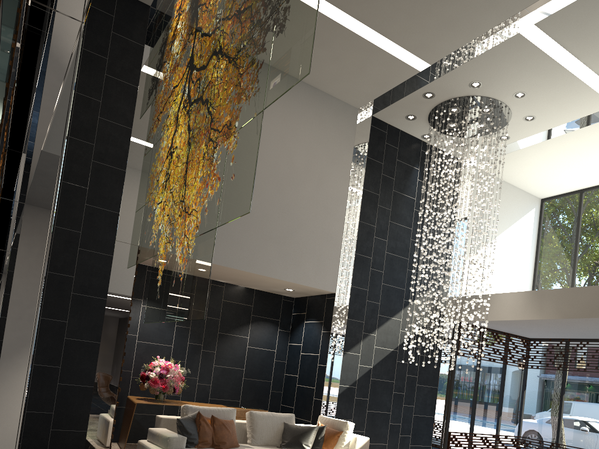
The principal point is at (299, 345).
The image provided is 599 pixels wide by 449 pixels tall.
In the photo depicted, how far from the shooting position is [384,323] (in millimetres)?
8845

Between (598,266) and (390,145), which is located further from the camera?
(598,266)

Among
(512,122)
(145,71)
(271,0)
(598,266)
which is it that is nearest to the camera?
(271,0)

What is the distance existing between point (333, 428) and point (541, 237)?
7419mm

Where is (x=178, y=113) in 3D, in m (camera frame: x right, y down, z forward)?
(-1.00, -1.92, 4.17)

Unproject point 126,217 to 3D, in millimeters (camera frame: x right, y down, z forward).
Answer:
(-2234, -1655, 6496)

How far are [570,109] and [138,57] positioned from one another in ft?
20.8

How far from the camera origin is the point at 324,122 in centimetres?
810

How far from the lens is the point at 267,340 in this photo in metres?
9.08

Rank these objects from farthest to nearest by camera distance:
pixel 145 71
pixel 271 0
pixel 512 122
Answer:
1. pixel 512 122
2. pixel 145 71
3. pixel 271 0

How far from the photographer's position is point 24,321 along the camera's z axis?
6.88 feet

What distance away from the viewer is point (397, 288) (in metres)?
9.00

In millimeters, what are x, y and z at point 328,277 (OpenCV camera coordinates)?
(471, -1100, 8202)

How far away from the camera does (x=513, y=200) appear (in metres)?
10.7

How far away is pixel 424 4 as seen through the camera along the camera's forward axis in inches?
236

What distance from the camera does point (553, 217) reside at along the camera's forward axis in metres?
10.9

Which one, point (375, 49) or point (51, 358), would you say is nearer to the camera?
point (51, 358)

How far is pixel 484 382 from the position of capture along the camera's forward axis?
10299 mm

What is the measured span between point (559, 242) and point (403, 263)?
4.08 meters

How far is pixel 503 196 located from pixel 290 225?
534 centimetres

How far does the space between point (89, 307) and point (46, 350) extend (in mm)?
723

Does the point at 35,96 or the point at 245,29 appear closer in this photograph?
the point at 35,96

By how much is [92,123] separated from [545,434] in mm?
9841
